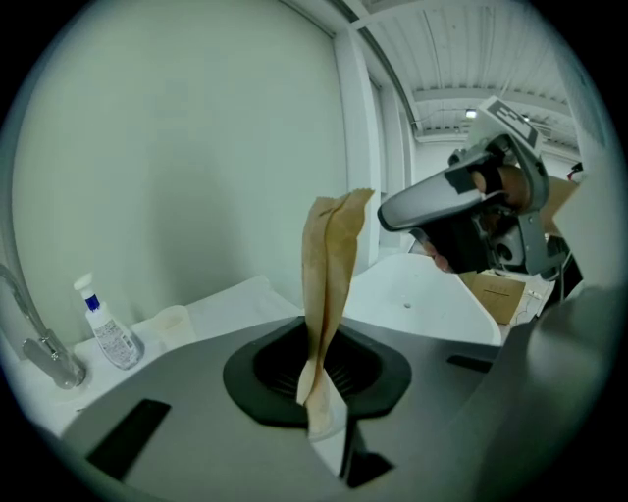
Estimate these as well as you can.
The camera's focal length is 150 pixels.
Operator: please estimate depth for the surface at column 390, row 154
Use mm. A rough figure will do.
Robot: 1386 mm.
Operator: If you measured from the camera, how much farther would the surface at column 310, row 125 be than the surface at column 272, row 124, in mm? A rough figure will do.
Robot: 133 mm.
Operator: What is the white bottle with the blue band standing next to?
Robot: It stands on the white counter between the metal faucet and a pale cup-like container.
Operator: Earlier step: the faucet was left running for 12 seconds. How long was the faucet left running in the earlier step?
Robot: 12 seconds
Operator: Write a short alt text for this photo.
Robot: A fisheye view from a gripper shows a folded brown item held upright near a white counter and basin, with another handheld device to the right.
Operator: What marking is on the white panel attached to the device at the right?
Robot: A black and white square-patterned marker
